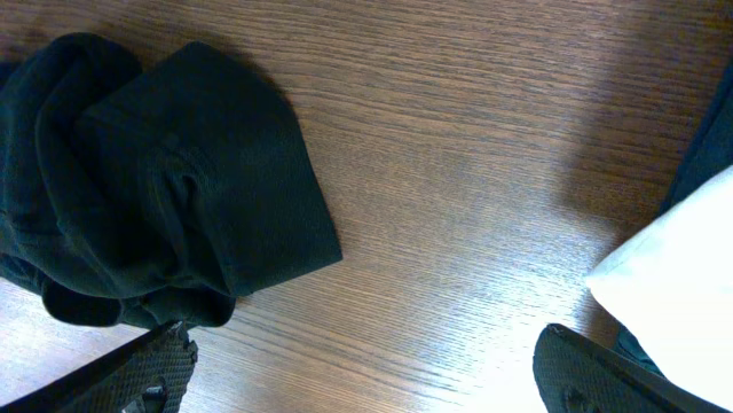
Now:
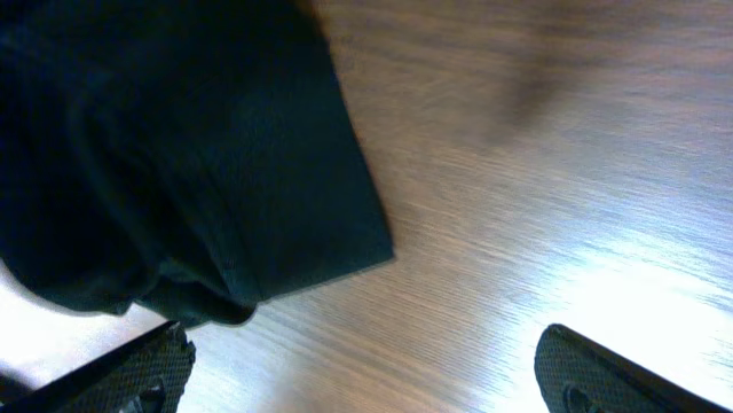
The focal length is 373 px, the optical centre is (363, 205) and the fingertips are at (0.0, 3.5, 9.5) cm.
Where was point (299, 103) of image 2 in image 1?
[277, 154]
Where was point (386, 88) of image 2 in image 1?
[335, 146]
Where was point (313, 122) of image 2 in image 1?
[286, 166]
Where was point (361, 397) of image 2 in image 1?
[316, 381]
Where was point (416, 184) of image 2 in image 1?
[354, 206]
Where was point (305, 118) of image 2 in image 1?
[280, 164]
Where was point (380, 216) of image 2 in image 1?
[331, 229]
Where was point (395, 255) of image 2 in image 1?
[342, 256]
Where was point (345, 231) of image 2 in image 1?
[305, 240]
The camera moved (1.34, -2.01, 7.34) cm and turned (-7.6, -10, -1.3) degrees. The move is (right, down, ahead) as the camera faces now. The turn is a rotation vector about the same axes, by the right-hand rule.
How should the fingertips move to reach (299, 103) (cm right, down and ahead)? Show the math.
In image 1: (277, 154)
Lens distortion: small
Corrected for the turn = (277, 154) rotated by (7.6, 10, 1.3) degrees = (344, 103)
Parallax in x = 344 - 299 = 45 px
Pixels from centre = 344 - 363 = -19 px
Depth = (focal length * move right - pixels from centre * move ahead) / parallax = (373 * 1.34 - (-19) * 7.34) / 45 = (499.82 - (-139.46)) / 45 = 639.28 / 45 = 14.2 cm
Right of the camera = (x - centre x) * depth / focal length = (299 - 363) * 14.2 / 373 = -2.4 cm
Down from the camera = (y - centre y) * depth / focal length = (103 - 205) * 14.2 / 373 = -3.9 cm
From the fingertips = (right, down, depth) - fingertips = (-2.4, -3.9, 14.2) - (0.0, 3.5, 9.5) = (-2.4, -7.4, 4.7) cm
Between the fingers? no
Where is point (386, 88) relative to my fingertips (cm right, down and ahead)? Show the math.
In image 1: (335, 146)
Lens distortion: small
Corrected for the turn = (335, 146) rotated by (7.6, 10, 1.3) degrees = (402, 94)
Parallax in x = 402 - 386 = 16 px
Pixels from centre = 402 - 363 = 39 px
Depth = (focal length * move right - pixels from centre * move ahead) / parallax = (373 * 1.34 - 39 * 7.34) / 16 = (499.82 - 286.26) / 16 = 213.56 / 16 = 13.3 cm
Right of the camera = (x - centre x) * depth / focal length = (386 - 363) * 13.3 / 373 = 0.8 cm
Down from the camera = (y - centre y) * depth / focal length = (88 - 205) * 13.3 / 373 = -4.2 cm
From the fingertips = (right, down, depth) - fingertips = (0.8, -4.2, 13.3) - (0.0, 3.5, 9.5) = (0.8, -7.7, 3.8) cm
Between the fingers? no
